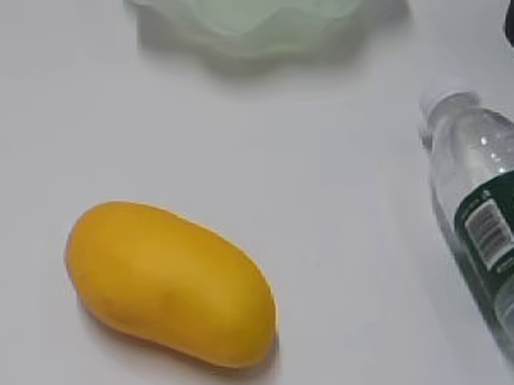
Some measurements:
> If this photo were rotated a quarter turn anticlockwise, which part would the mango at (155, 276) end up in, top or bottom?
bottom
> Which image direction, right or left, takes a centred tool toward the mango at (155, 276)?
left
